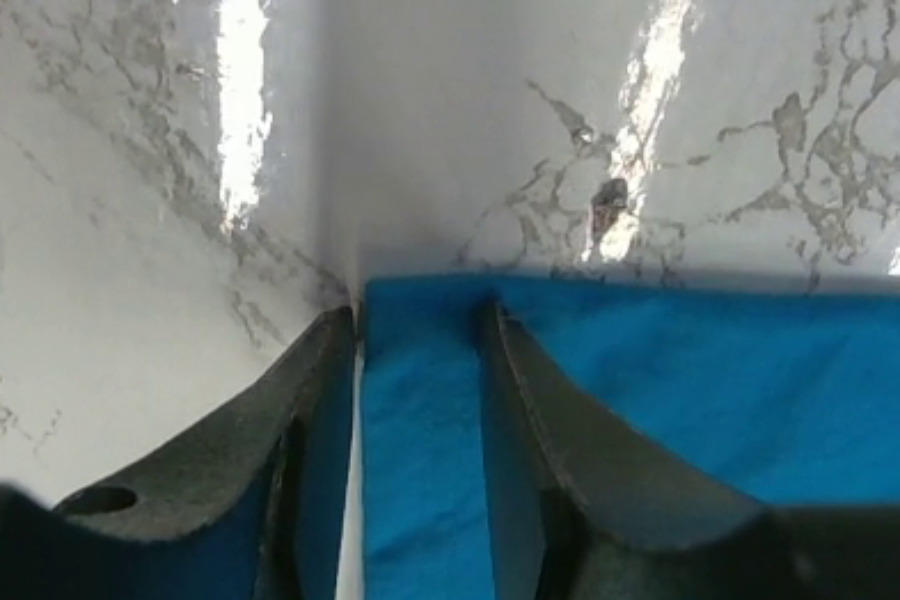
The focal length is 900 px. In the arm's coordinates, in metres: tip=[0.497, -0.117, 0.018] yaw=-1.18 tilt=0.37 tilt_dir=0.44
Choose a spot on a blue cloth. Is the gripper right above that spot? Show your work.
Blue cloth: pixel (825, 395)
Going straight down, the gripper lands at: (413, 321)
Gap right in the image ≈ 0.071 m
Gap up in the image ≈ -0.014 m
Image right, in the arm's axes = (cos(yaw), sin(yaw)) = (cos(-1.18), sin(-1.18)) = (0.381, -0.925)
Image up, in the arm's axes = (-sin(yaw), cos(yaw)) = (0.925, 0.381)
Move = gap right · image right + gap up · image up = 0.071 · (0.381, -0.925) + (-0.014) · (0.925, 0.381) = (0.014, -0.071) m
New position = tip + move = (0.497, -0.117) + (0.014, -0.071) = (0.511, -0.188) m
Distance to move = √(0.014² + (-0.071)²) = 0.072 m
Lined up (within 0.02 m)? 0.072 ≥ 0.02, so no
